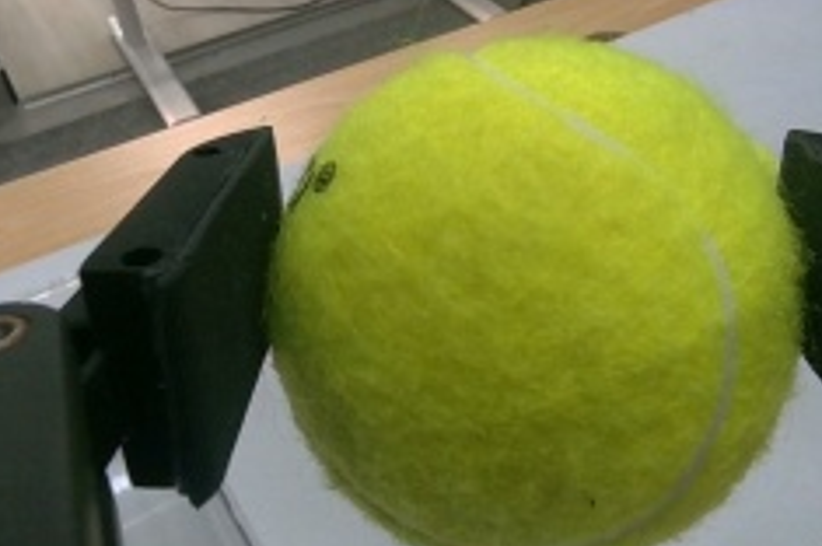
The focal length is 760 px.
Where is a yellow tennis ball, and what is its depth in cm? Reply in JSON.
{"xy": [533, 295], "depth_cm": 8.2}
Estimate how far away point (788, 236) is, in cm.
9.7
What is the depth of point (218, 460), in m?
0.09
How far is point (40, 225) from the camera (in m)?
0.41
